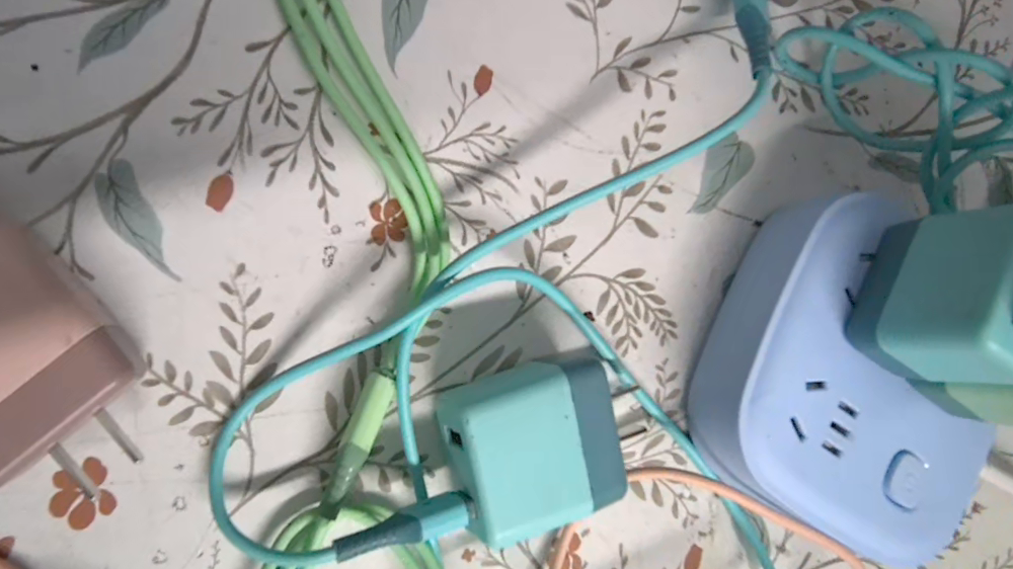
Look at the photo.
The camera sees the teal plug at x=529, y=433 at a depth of 19 cm.
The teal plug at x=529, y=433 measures 5 cm across.
